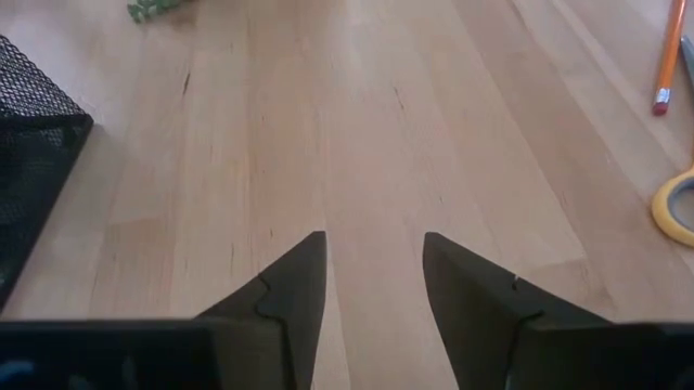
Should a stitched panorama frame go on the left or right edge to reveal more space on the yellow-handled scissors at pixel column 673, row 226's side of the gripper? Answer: right
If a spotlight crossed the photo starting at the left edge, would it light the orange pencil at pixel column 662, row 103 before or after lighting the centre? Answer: after
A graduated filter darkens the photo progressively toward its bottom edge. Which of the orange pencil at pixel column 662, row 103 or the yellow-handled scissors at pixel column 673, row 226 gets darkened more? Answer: the yellow-handled scissors
